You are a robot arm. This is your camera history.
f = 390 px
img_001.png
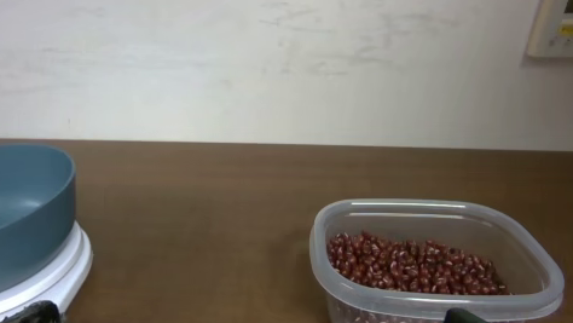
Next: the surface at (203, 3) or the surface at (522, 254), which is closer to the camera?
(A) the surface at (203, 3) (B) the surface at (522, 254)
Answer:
(B) the surface at (522, 254)
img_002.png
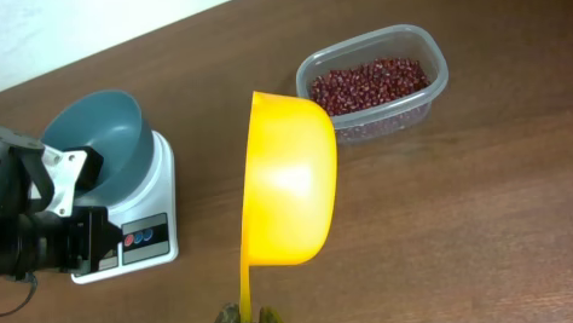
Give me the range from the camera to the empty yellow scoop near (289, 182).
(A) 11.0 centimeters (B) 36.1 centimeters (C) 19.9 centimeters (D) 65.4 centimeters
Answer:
(A) 11.0 centimeters
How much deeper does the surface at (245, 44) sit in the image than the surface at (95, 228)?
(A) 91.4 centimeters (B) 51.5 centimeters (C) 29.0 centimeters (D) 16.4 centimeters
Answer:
(C) 29.0 centimeters
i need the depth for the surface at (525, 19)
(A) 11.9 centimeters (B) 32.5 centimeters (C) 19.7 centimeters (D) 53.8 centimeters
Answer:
(D) 53.8 centimeters
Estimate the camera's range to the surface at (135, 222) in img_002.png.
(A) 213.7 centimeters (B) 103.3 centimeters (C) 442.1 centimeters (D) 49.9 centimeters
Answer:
(D) 49.9 centimeters
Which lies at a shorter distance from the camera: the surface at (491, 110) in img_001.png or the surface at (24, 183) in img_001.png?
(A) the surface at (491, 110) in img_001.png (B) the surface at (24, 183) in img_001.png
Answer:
(B) the surface at (24, 183) in img_001.png
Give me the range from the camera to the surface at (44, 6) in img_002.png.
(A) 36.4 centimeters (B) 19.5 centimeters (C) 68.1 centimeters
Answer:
(C) 68.1 centimeters
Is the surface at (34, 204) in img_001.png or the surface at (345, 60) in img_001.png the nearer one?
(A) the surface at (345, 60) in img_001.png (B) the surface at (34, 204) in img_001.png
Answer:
(B) the surface at (34, 204) in img_001.png
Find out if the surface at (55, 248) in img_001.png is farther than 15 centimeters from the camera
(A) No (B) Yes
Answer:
(B) Yes
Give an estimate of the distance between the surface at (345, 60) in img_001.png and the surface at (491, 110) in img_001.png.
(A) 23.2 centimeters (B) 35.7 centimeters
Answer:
(A) 23.2 centimeters
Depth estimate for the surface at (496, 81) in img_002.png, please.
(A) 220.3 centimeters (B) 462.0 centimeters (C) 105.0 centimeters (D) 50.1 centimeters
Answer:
(D) 50.1 centimeters
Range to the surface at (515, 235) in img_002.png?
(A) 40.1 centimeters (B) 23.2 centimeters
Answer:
(A) 40.1 centimeters
